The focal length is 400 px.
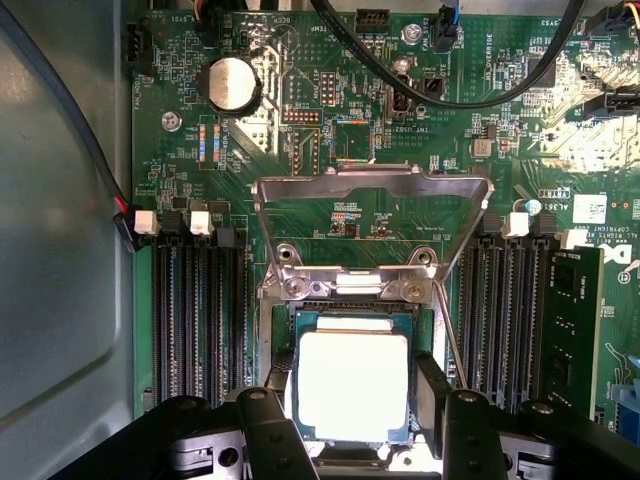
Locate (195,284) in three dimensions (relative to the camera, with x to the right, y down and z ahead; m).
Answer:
(-0.050, 0.016, 0.158)

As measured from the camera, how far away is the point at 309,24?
0.504 ft

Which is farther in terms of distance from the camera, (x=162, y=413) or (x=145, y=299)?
(x=145, y=299)

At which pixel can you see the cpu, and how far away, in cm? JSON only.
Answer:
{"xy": [355, 385], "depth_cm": 15.3}

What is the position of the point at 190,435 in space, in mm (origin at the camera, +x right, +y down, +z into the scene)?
(-28, 42, 86)

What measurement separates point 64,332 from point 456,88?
16.5cm

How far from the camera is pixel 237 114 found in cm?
15.5

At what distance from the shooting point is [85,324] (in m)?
0.134

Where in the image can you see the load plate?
(371, 180)

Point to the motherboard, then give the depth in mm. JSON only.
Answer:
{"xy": [301, 110], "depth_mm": 156}

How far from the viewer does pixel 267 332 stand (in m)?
0.160

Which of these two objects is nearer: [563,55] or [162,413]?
[162,413]

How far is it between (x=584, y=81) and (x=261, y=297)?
0.505 ft

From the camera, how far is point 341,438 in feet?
0.507

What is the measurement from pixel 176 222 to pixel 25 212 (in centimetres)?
4.5

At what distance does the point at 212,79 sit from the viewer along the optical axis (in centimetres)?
15.1

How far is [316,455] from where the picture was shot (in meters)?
0.161

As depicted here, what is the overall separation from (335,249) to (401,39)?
0.086m

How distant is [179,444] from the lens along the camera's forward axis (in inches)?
3.29

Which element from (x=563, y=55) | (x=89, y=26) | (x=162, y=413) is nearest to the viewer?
(x=162, y=413)
